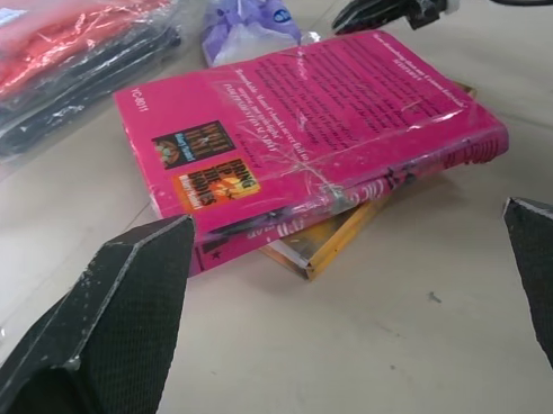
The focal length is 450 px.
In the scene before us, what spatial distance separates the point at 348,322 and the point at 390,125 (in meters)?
0.131

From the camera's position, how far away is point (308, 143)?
27.4 centimetres

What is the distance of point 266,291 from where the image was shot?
23.5cm

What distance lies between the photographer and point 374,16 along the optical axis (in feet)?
1.300

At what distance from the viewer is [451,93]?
0.991 ft

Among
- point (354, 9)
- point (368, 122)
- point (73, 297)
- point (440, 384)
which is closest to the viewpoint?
point (73, 297)

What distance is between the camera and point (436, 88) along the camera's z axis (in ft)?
1.009

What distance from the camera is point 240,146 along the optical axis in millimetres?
276

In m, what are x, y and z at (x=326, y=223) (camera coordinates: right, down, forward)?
(0.030, 0.010, 0.264)

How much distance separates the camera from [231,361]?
0.211 m

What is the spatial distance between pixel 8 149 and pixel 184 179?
0.162m

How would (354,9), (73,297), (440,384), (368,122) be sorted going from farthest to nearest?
(354,9) → (368,122) → (440,384) → (73,297)

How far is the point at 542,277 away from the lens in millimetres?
82

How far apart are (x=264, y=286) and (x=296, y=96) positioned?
0.142m

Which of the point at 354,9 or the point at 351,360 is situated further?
the point at 354,9

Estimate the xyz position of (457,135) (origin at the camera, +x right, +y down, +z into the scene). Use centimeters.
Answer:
(11.4, -4.5, 27.2)

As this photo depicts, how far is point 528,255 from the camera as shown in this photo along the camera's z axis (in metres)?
0.088

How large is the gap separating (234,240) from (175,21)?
0.900ft

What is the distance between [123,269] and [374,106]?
10.11 inches

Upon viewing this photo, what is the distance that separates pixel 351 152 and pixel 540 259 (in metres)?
0.188

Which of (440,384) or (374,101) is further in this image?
(374,101)

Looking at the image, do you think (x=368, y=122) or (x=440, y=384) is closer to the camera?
(x=440, y=384)

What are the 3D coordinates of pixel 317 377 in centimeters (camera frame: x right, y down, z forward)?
(1.9, 7.9, 20.4)
